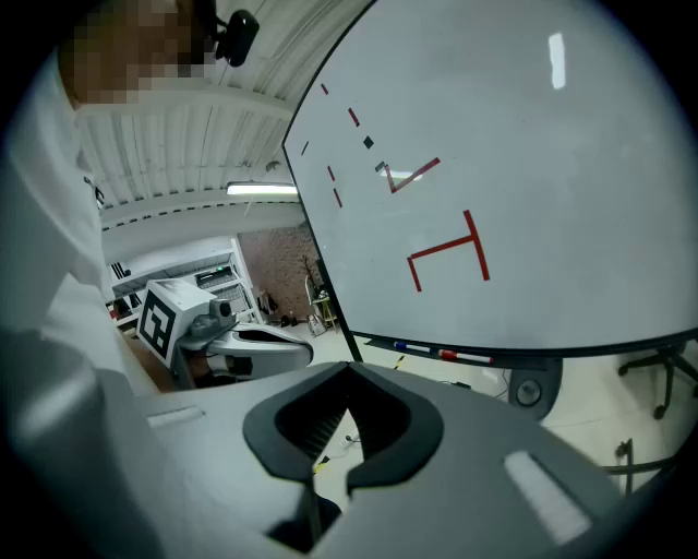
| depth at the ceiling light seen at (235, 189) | 1.72m |
